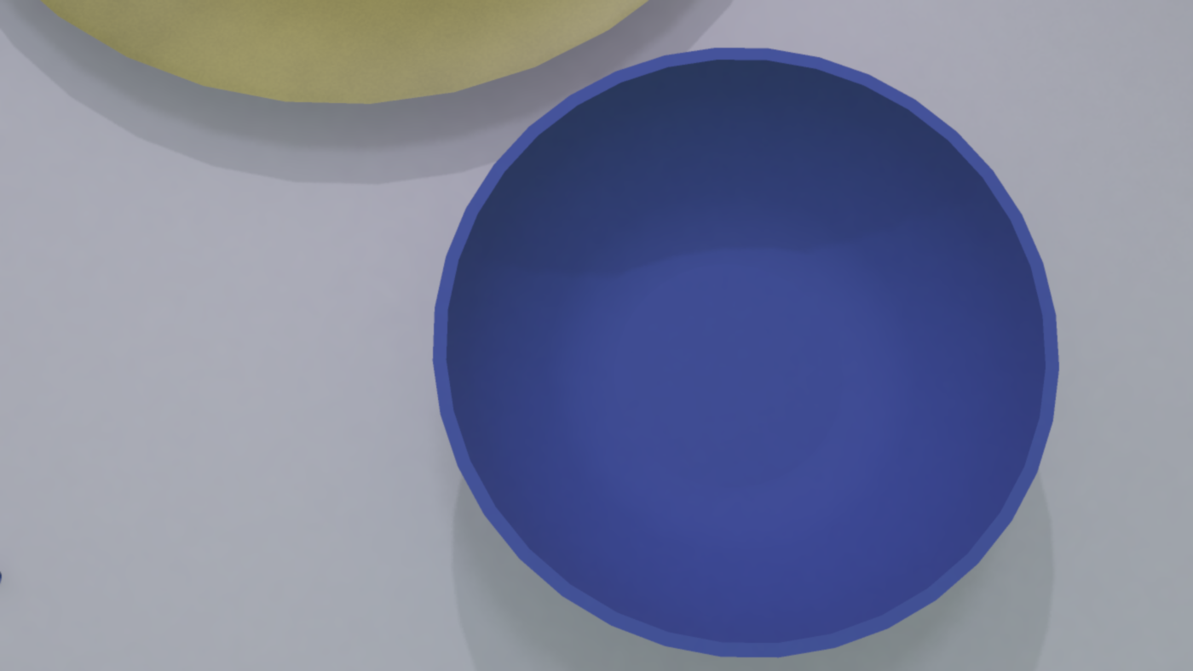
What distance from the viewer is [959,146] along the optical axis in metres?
0.331

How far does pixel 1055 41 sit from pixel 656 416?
0.147 m

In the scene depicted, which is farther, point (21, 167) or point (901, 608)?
point (21, 167)

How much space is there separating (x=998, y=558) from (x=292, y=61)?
21.3 cm

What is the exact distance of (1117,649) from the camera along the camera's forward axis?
34.9cm

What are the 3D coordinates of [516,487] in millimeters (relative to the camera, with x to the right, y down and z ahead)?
(-18, 34, 328)

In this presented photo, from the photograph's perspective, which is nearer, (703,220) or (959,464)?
(959,464)

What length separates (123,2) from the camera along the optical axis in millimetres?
369

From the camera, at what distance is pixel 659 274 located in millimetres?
365

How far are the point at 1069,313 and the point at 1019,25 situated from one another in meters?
0.079

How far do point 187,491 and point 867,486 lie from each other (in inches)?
6.50

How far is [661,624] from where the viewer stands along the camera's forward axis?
0.310 m

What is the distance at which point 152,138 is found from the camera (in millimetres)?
377

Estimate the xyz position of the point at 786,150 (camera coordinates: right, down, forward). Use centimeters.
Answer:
(4.6, -4.5, 35.5)

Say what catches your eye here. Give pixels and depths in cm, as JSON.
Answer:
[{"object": "bowl", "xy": [746, 352], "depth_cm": 36.1}]

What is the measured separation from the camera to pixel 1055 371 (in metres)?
0.320

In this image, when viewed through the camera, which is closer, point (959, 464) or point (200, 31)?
point (959, 464)

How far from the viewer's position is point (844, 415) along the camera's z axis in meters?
0.358
